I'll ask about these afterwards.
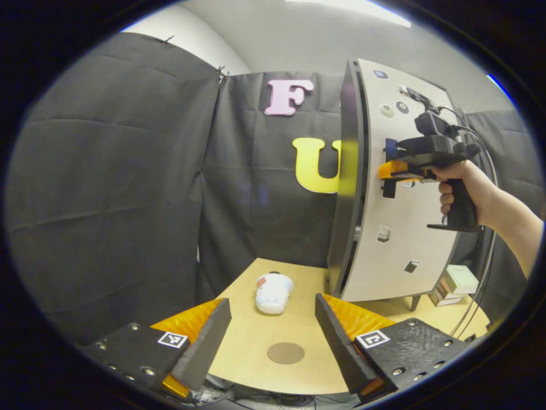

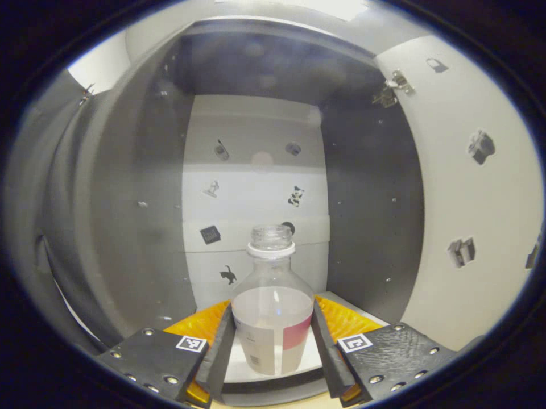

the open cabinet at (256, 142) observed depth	42.7 centimetres
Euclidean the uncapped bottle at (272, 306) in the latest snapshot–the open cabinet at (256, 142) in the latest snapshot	41.7 centimetres
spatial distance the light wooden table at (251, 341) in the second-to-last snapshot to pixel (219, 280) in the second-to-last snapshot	72.9 centimetres
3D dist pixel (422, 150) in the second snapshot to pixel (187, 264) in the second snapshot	50.6 centimetres
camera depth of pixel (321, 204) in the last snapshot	45.9 centimetres
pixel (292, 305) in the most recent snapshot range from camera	9.6 centimetres
